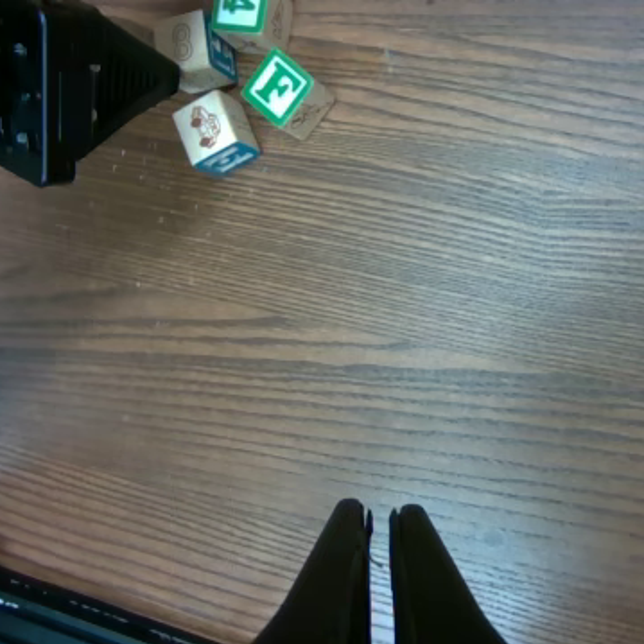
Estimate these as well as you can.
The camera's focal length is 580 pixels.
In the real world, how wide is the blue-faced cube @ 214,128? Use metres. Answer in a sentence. The real-world width of the blue-faced cube @ 214,128 is close to 0.035 m.
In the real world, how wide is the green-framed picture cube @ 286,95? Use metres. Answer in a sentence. The real-world width of the green-framed picture cube @ 286,95 is close to 0.040 m.
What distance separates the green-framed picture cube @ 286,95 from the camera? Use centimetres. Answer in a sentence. From where the picture was taken, the green-framed picture cube @ 286,95 is about 29.2 cm away.
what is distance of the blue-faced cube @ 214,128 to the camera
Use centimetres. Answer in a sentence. From the lens, the blue-faced cube @ 214,128 is about 30.2 cm away.
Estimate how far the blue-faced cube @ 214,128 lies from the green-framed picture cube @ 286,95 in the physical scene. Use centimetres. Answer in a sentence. The vector from the green-framed picture cube @ 286,95 to the blue-faced cube @ 214,128 has a length of 4.3 cm.
